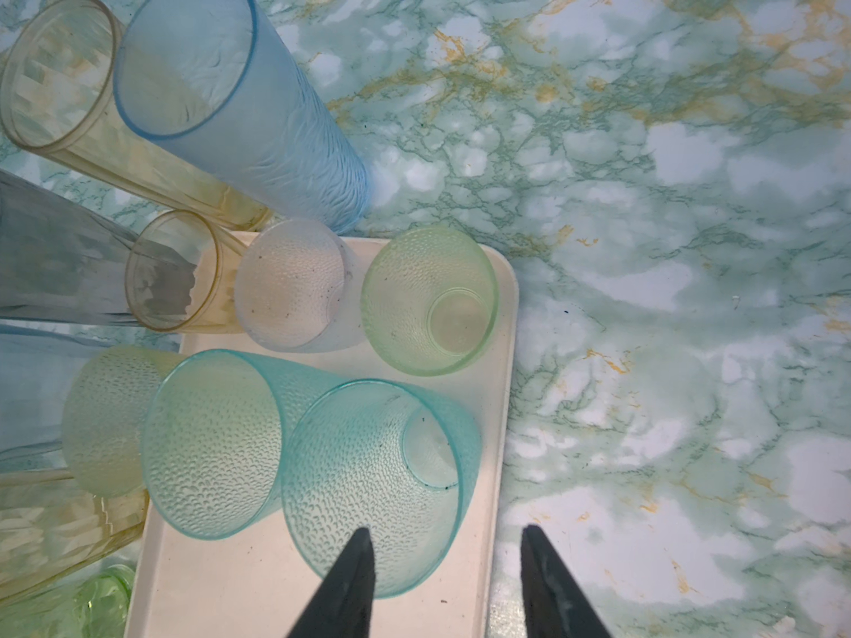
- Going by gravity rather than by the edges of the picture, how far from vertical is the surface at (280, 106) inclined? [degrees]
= 4
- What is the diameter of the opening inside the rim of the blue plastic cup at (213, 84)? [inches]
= 3.0
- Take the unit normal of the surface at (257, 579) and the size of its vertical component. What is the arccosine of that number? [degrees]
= 1
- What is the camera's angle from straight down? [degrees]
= 19
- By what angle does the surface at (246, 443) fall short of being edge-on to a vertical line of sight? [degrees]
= 88
